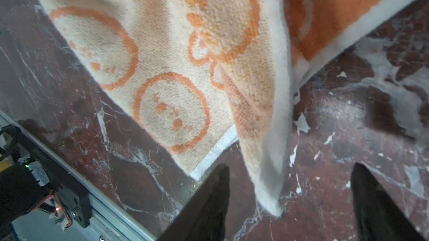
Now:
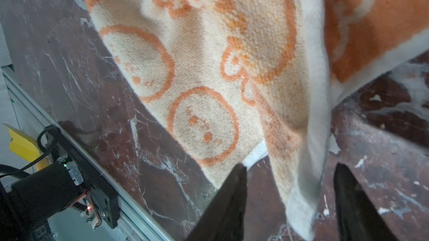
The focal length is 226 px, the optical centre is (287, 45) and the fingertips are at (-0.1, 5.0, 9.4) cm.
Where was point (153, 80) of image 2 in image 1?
[115, 66]
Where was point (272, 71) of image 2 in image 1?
[236, 48]
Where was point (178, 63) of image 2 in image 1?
[142, 48]
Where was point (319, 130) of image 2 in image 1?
[284, 106]
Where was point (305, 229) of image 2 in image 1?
[273, 204]
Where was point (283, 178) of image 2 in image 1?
[251, 157]
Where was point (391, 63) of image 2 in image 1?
[353, 37]
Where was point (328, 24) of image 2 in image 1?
out of view
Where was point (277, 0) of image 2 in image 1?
out of view
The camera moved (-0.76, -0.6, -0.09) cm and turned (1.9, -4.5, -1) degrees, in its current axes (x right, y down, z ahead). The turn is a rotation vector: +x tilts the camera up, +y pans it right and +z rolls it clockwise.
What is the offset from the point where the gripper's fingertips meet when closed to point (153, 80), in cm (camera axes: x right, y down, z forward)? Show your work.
Match in image 1: (115, 66)
Lens distortion: small, but non-square pixels can throw off triangulation
Depth ≈ 14.1 cm
Right of the camera ≈ -8.4 cm
Down from the camera ≈ 2.0 cm
Offset = (right, down, depth) - fingertips = (-8.4, 2.0, 14.1) - (-0.1, 5.0, 9.4) = (-8.3, -3.0, 4.7) cm
Is that point where the fingertips would close? no
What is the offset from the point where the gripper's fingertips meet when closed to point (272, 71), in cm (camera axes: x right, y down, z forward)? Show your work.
Match in image 1: (236, 48)
Lens distortion: small
Without the rotation = (236, 48) rotated by (-1.9, 4.5, 1) degrees = (254, 55)
Parallax in x = 254 - 272 = -18 px
Pixels from centre = 254 - 287 = -33 px
Depth = (focal length × move right - pixels from centre × move ahead) / parallax = (226 × (-0.76) - (-33) × (-0.09)) / (-18) = (-171.76 - 2.97) / (-18) = -174.73 / (-18) = 9.7 cm
Right of the camera = (x - centre x) × depth / focal length = (272 - 287) × 9.7 / 226 = -0.6 cm
Down from the camera = (y - centre y) × depth / focal length = (71 - 45) × 9.7 / 226 = 1.1 cm
Offset = (right, down, depth) - fingertips = (-0.6, 1.1, 9.7) - (-0.1, 5.0, 9.4) = (-0.5, -3.9, 0.3) cm
Is that point where the fingertips would close? no
